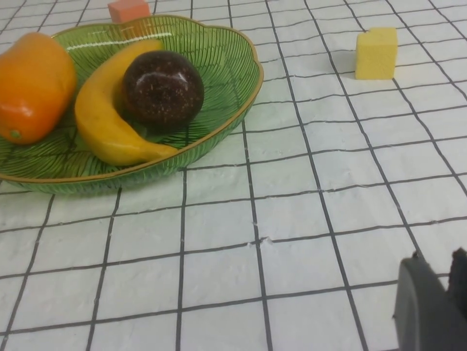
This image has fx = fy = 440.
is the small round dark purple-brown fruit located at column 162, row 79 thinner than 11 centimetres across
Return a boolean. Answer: True
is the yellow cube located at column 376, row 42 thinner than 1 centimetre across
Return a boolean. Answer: False
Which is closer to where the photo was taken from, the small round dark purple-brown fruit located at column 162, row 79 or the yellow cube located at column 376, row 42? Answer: The small round dark purple-brown fruit
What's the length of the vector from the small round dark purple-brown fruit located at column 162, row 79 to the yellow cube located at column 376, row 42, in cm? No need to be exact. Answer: About 19 centimetres
